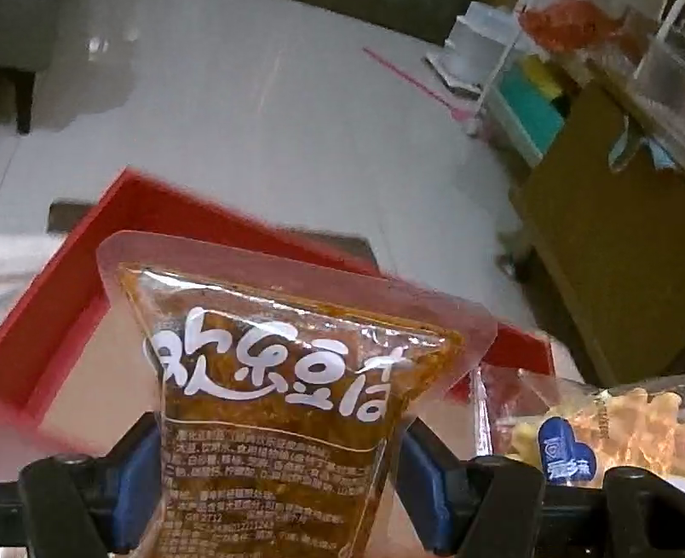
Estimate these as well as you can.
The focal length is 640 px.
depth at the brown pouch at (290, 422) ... 13.1 centimetres
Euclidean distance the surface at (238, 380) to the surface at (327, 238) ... 41.8 centimetres
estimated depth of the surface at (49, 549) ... 6.9 centimetres
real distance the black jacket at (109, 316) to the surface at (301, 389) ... no black jacket in view
